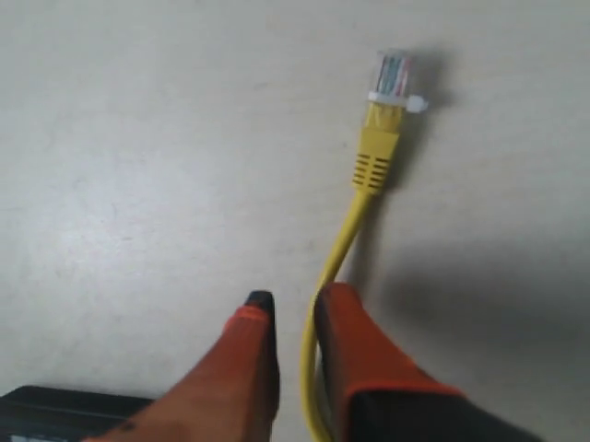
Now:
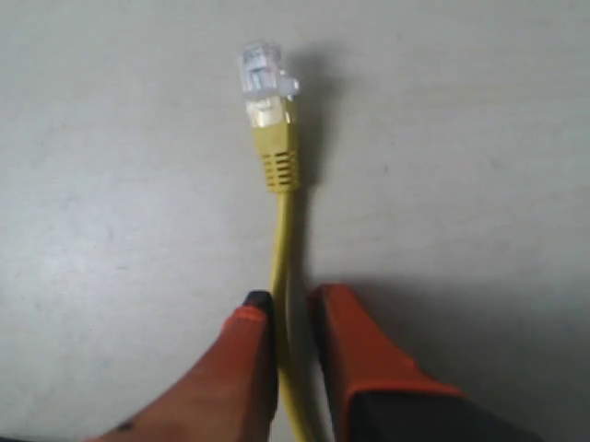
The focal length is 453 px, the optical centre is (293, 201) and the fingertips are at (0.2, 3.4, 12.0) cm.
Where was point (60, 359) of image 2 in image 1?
[80, 317]
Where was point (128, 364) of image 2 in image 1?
[137, 319]
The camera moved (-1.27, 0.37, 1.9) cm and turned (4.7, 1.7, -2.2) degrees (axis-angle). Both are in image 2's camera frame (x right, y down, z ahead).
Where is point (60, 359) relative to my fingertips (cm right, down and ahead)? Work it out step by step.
Match in image 1: (80, 317)
Lens distortion: small
Corrected for the turn = (80, 317) rotated by (-4.7, -1.7, 2.2) degrees = (53, 351)
Shift in y = 351 - 359 = -8 px, too small to triangulate
Depth ~ 15.5 cm
Right of the camera = (x - centre x) * depth / focal length = (60 - 293) * 15.5 / 453 = -8.0 cm
Down from the camera = (y - centre y) * depth / focal length = (359 - 201) * 15.5 / 453 = 5.4 cm
Offset = (right, down, depth) - fingertips = (-8.0, 5.4, 15.5) - (0.2, 3.4, 12.0) = (-8.2, 2.0, 3.5) cm
Would the fingertips close on that exact spot? no
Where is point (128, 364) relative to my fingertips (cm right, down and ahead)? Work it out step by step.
Match in image 1: (137, 319)
Lens distortion: small
Corrected for the turn = (137, 319) rotated by (-4.7, -1.7, 2.2) degrees = (112, 355)
Shift in x = 112 - 128 = -16 px
Pixels from centre = 112 - 293 = -181 px
Depth = (focal length * move right - pixels from centre * move ahead) / shift = (453 * (-1.27) - (-181) * 1.9) / (-16) = (-575.31 - (-343.9)) / (-16) = -231.41 / (-16) = 14.5 cm
Right of the camera = (x - centre x) * depth / focal length = (128 - 293) * 14.5 / 453 = -5.3 cm
Down from the camera = (y - centre y) * depth / focal length = (364 - 201) * 14.5 / 453 = 5.2 cm
Offset = (right, down, depth) - fingertips = (-5.3, 5.2, 14.5) - (0.2, 3.4, 12.0) = (-5.5, 1.8, 2.5) cm
Would the fingertips close on that exact spot? no
